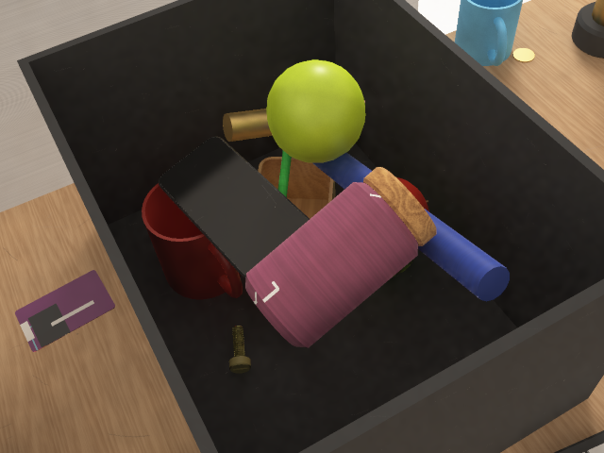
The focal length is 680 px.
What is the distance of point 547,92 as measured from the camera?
80.4cm

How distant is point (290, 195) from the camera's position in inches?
28.27

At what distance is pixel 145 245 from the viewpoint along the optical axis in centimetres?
69.8

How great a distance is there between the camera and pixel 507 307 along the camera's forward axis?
618 millimetres

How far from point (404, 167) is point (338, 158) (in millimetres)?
140

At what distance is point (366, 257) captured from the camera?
41.6cm

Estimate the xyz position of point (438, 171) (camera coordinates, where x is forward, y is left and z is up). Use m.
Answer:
(0.623, -0.123, 0.050)

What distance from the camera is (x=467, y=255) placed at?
1.415ft

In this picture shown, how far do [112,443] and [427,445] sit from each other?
286 millimetres

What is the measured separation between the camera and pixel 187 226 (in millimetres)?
682

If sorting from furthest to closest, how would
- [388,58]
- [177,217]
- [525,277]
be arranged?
[177,217] → [388,58] → [525,277]

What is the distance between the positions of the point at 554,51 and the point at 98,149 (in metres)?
0.559

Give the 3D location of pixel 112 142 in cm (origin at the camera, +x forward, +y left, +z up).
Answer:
(64.6, 18.0, 7.9)

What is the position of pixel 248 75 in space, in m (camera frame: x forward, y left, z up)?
(0.674, 0.053, 0.148)

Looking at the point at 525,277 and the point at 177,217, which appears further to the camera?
the point at 177,217

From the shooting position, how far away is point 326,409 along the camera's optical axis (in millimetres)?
582

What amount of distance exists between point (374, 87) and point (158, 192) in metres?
0.231

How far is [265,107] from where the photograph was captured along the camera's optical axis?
715 mm

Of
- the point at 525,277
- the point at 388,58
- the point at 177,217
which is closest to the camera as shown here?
the point at 525,277

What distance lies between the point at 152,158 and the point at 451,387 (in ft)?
1.384

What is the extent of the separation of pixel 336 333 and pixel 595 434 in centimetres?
22.5

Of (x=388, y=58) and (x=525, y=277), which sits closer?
(x=525, y=277)
